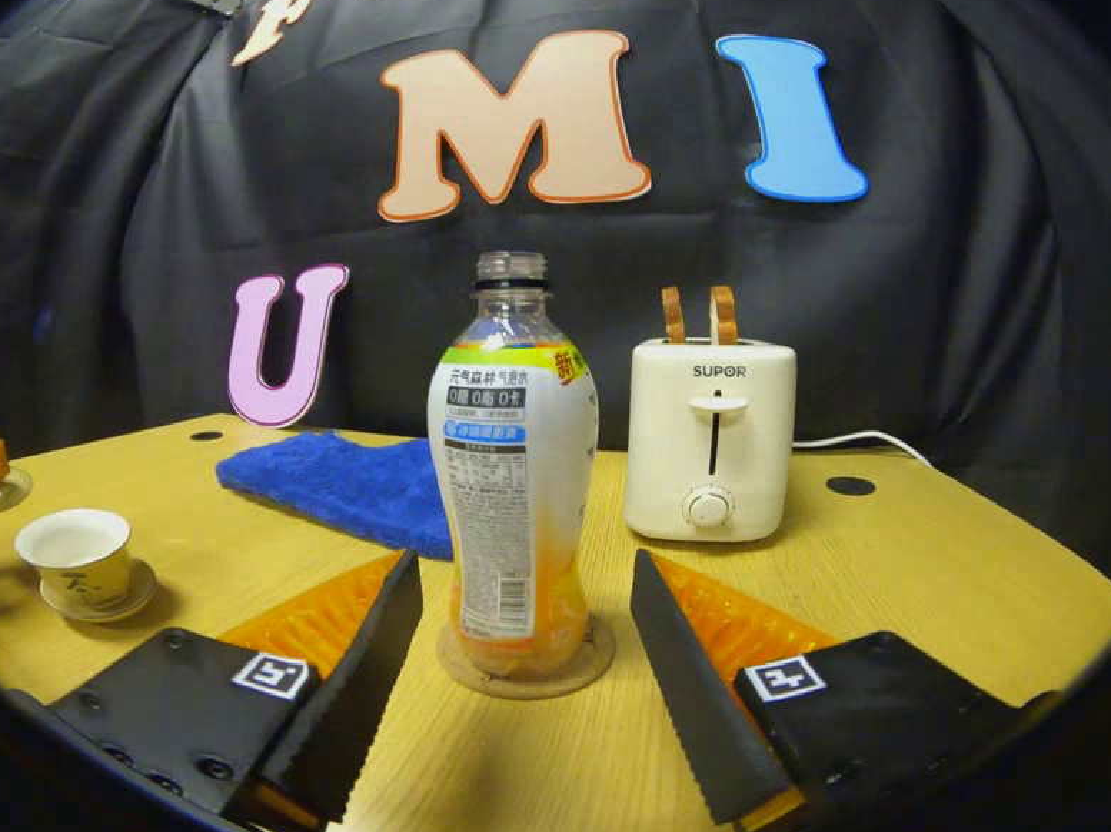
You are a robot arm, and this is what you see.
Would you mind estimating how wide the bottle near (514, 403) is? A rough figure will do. 5 cm
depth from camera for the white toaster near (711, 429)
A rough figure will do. 31 cm
